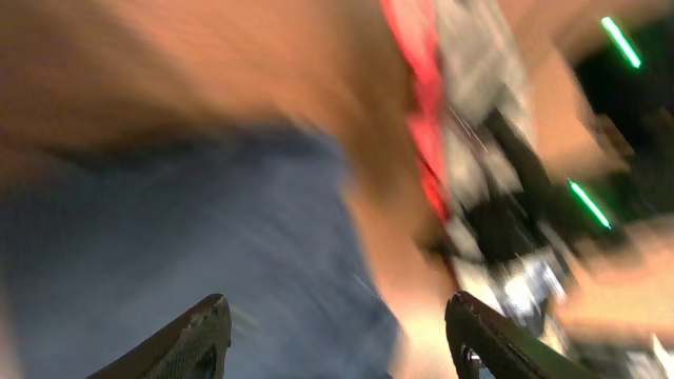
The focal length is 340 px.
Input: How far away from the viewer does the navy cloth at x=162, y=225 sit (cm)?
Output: approx. 22.5 cm
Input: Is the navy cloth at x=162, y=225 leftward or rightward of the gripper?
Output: left
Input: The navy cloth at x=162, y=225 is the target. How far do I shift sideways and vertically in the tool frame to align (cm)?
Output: left: 11.6 cm and down: 4.8 cm
